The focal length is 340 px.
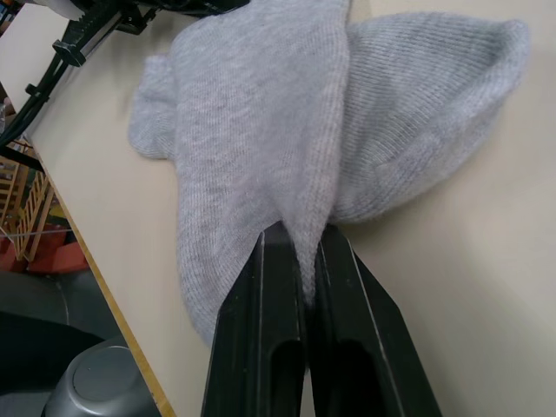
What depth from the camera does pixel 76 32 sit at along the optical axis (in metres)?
0.185

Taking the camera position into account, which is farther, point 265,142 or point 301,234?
point 265,142

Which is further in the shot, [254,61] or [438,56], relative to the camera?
[254,61]

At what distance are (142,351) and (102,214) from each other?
0.087 m

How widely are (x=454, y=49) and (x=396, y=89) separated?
0.017m

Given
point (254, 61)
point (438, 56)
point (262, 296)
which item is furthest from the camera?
point (254, 61)

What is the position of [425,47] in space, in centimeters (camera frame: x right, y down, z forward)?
(4.0, -4.2, 9.1)

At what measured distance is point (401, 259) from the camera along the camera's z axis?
0.093m

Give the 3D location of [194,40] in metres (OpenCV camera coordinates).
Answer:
(-0.039, -0.076, 0.157)

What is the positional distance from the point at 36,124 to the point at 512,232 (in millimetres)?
336

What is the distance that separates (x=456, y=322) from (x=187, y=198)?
91 millimetres

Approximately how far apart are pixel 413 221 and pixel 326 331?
46mm

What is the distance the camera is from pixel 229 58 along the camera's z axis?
14.3 cm

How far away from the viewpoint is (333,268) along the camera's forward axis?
2.66 inches

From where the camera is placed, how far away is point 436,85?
86mm

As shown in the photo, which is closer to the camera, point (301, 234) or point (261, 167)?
point (301, 234)

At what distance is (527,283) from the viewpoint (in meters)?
0.082

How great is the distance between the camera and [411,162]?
8.0 centimetres

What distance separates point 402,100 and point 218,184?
64 millimetres

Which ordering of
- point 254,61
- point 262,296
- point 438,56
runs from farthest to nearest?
point 254,61 → point 438,56 → point 262,296

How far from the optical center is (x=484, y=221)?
8.9 centimetres

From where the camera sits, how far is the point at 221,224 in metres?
0.110

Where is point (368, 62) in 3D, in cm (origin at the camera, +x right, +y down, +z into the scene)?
(2.6, -4.1, 9.9)
